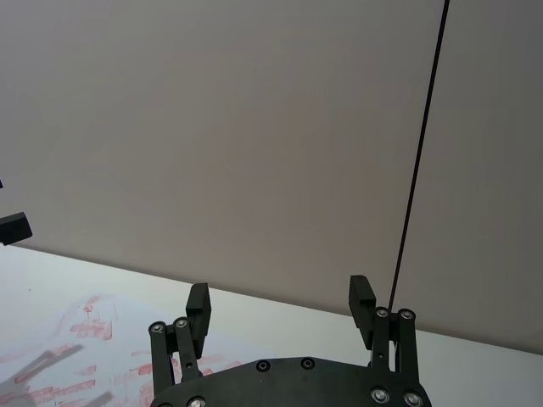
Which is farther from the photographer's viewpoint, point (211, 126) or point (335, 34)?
point (211, 126)

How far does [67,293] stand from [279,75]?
42.6 cm

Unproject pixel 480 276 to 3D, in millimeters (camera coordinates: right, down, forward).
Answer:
(233, 81, 369)

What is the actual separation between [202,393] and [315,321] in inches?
14.44

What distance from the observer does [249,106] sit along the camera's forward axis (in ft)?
1.278

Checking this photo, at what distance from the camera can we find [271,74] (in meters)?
0.368

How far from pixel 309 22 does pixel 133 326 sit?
1.368 ft

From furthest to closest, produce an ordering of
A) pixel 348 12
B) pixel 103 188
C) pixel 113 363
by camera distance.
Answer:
1. pixel 103 188
2. pixel 113 363
3. pixel 348 12

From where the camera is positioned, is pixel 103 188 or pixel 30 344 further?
pixel 103 188

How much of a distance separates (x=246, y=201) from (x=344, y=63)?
20.3cm

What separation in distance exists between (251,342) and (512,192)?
331 mm

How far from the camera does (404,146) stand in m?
0.348

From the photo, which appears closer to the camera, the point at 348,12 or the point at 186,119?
the point at 348,12

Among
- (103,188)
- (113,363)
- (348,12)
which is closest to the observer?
(348,12)

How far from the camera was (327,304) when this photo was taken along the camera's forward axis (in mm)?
455

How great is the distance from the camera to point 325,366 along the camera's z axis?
10.0 centimetres

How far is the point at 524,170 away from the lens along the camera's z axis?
317 millimetres

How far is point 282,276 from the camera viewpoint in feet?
1.522

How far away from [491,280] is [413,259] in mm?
83

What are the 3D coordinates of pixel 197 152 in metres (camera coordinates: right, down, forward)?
(-0.097, -0.068, 0.437)

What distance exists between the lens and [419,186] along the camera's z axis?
1.171 feet

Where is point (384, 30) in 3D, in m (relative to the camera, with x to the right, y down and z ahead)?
(0.109, -0.166, 0.317)

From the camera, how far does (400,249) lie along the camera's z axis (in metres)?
0.390
